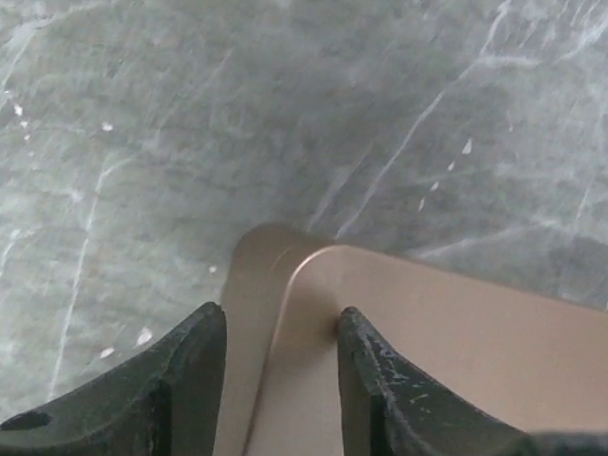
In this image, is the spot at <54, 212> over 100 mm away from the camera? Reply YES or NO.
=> YES
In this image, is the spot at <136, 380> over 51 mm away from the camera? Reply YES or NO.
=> YES
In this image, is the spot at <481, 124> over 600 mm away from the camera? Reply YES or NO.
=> NO
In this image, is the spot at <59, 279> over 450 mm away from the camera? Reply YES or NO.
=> NO
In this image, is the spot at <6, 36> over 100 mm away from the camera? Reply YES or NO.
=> YES
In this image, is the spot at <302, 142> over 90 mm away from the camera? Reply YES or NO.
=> YES
